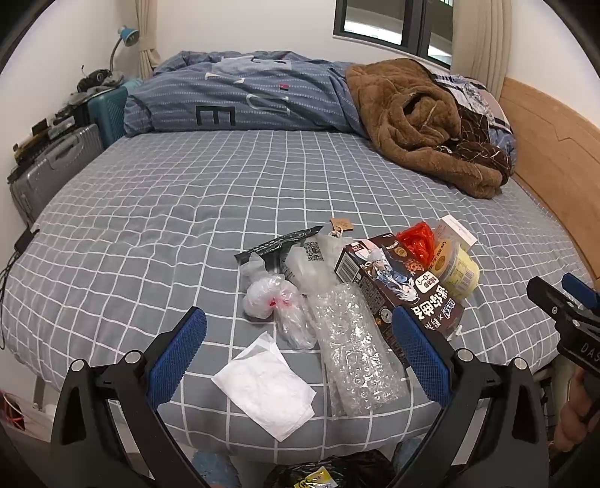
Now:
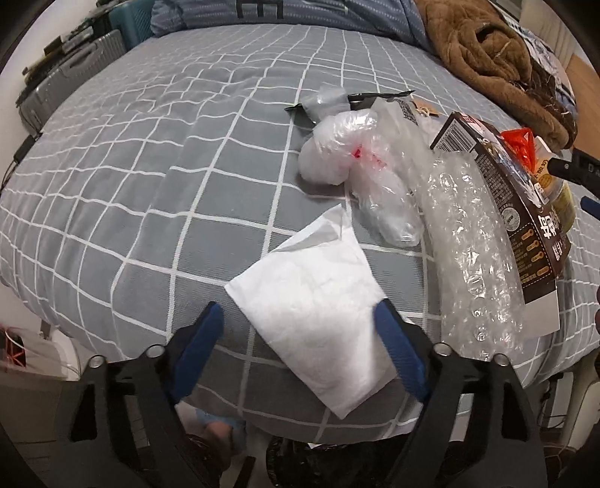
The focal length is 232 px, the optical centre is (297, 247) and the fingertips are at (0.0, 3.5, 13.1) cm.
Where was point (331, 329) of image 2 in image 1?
[266, 396]
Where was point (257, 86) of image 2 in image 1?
[214, 231]
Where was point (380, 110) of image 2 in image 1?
[292, 260]
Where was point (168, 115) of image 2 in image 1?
[155, 256]
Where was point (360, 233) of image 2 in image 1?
[281, 344]
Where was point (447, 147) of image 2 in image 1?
[343, 271]
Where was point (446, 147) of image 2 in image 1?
[342, 271]
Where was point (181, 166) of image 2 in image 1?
[174, 306]
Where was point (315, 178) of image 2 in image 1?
[253, 316]
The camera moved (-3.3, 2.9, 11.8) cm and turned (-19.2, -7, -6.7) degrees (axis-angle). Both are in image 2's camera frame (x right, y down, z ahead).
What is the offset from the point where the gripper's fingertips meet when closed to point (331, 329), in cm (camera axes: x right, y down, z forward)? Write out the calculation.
Same point in image 1: (266, 396)
Lens distortion: too large to triangulate
Estimated depth ≈ 11.2 cm
Right of the camera ≈ 1.7 cm
Down from the camera ≈ 4.2 cm
From the fingertips = (right, down, depth) - fingertips = (1.7, 4.2, 11.2) - (0.0, 3.5, 13.1) = (1.7, 0.7, -1.9) cm
If I closed now, would that point be between the fingertips? yes
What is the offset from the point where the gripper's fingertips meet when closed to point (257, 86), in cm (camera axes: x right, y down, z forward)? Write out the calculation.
Same point in image 1: (214, 231)
Lens distortion: too large to triangulate
Estimated depth ≈ 21.6 cm
Right of the camera ≈ -4.7 cm
Down from the camera ≈ -18.3 cm
From the fingertips = (right, down, depth) - fingertips = (-4.7, -18.3, 21.6) - (0.0, 3.5, 13.1) = (-4.7, -21.8, 8.5) cm
If I closed now, would that point be between the fingertips? no
